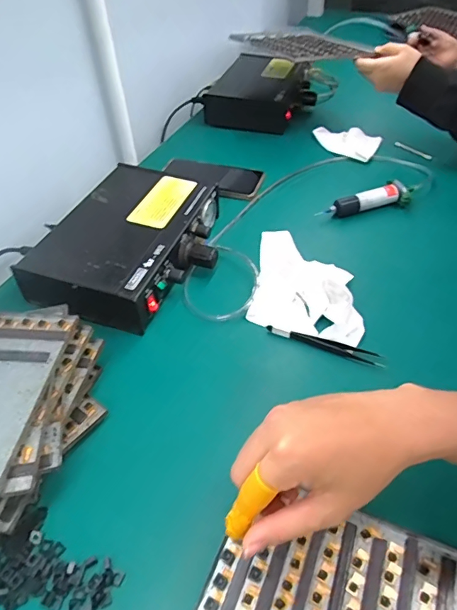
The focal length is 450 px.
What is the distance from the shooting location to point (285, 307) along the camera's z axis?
514 millimetres

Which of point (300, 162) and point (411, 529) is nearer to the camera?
point (411, 529)

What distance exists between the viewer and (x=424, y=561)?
1.123 feet

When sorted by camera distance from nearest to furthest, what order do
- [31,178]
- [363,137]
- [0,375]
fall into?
[0,375] < [31,178] < [363,137]

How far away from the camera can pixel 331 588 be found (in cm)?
33.3

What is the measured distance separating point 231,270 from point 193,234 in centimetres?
6.5

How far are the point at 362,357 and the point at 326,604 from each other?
0.22m

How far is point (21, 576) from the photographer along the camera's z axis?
347 mm

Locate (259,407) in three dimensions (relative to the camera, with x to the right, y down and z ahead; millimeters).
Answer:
(33, 108, 484)

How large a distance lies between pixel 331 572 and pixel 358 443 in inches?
5.33

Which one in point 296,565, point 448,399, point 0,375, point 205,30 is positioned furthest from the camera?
point 205,30

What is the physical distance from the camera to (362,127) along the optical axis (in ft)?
2.61

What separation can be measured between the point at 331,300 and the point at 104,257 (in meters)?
0.26

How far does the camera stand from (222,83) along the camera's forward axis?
99.0cm

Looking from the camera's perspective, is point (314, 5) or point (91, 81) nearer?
point (91, 81)

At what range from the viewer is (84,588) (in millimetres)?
341

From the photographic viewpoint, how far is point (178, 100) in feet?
3.19

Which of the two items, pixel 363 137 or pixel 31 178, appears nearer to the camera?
pixel 31 178

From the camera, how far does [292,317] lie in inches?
19.85

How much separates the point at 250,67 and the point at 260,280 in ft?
2.10

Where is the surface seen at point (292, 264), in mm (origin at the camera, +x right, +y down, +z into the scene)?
(78, -50, 550)

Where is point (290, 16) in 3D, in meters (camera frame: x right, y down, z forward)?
(0.193, -0.895, 1.360)

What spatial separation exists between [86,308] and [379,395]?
332 mm
